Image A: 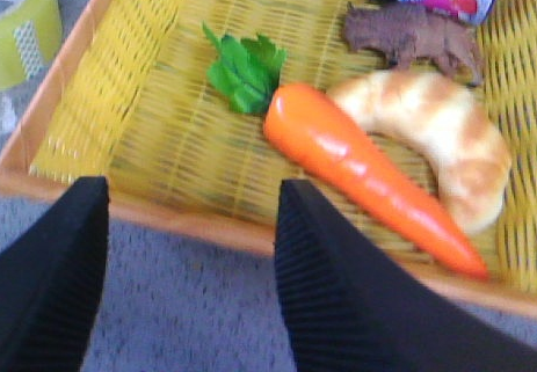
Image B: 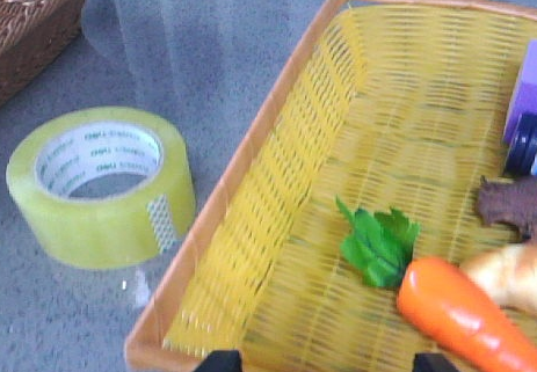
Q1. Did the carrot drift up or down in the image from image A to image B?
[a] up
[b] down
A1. [b]

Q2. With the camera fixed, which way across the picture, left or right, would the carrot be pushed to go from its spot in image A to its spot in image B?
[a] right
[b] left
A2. [a]

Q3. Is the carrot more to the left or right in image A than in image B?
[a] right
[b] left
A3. [b]

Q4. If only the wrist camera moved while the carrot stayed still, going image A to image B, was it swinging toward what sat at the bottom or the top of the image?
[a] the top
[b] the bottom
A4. [a]

